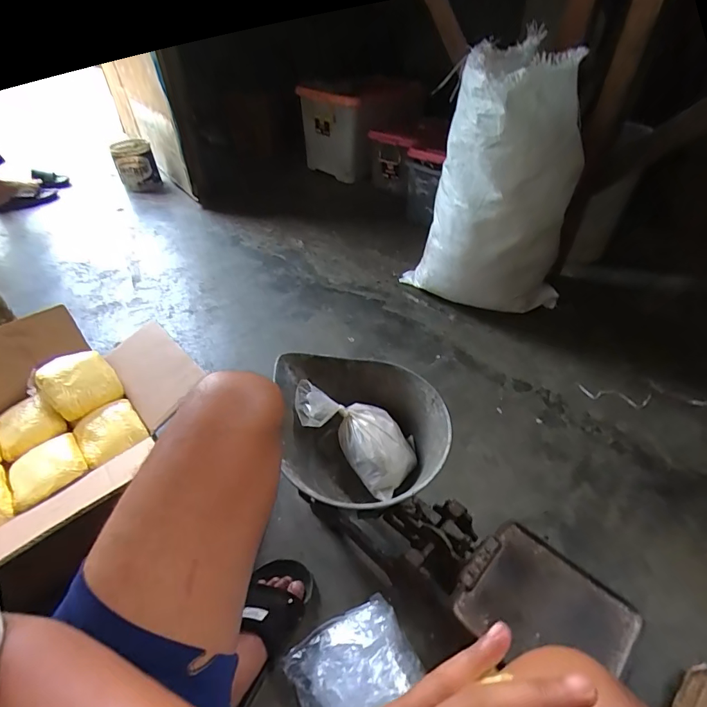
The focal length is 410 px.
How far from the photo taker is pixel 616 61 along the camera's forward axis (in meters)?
0.926

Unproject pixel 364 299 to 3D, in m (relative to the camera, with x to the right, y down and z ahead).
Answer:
(0.035, -0.166, 1.274)

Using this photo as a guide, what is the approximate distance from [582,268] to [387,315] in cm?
67.4

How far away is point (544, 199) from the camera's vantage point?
3.021 feet

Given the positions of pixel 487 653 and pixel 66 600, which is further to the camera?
pixel 66 600

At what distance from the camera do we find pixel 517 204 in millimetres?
903

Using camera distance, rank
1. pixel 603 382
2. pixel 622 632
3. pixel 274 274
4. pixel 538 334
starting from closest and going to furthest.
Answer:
1. pixel 622 632
2. pixel 603 382
3. pixel 538 334
4. pixel 274 274

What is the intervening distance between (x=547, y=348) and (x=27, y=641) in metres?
1.075

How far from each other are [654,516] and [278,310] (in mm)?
1015

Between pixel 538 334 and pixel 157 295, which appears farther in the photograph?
pixel 157 295

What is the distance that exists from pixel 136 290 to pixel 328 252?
0.699 meters

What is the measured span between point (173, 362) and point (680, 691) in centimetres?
91.5

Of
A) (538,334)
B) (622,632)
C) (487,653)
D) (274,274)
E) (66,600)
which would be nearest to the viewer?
(487,653)

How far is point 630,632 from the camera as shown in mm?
473

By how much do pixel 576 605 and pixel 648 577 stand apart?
11.62 inches

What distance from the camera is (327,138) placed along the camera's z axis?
2.319 meters

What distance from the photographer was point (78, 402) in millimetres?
688

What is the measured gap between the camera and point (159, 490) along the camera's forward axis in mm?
372

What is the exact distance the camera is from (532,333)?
1.086m

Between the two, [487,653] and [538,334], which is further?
[538,334]

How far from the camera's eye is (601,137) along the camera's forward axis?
3.349 ft

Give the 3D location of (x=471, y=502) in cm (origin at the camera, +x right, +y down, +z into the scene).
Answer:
(21.4, 27.2, 74.8)

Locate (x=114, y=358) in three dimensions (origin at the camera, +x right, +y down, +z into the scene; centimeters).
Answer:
(-44.9, 0.9, 77.2)
